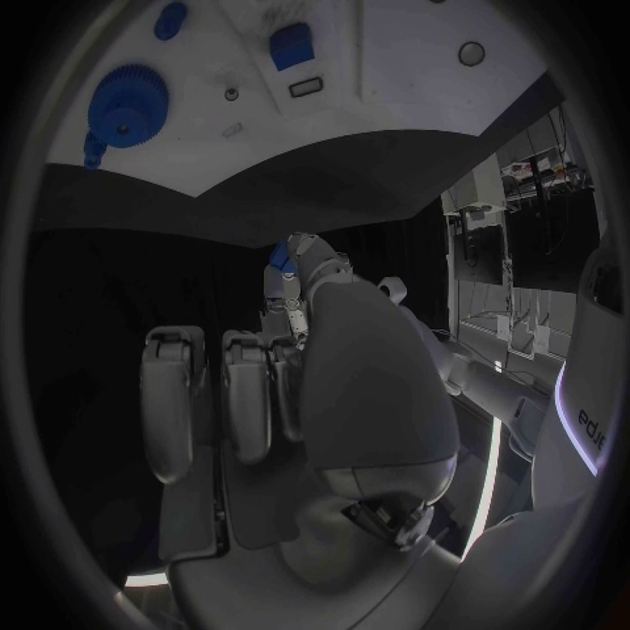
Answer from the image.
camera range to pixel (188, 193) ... 0.182m.
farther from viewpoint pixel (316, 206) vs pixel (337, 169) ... Pixel (316, 206).
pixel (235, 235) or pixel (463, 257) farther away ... Pixel (463, 257).
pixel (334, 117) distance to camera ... 0.120m.
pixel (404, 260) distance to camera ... 1.150m.
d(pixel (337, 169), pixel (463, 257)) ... 1.488m.
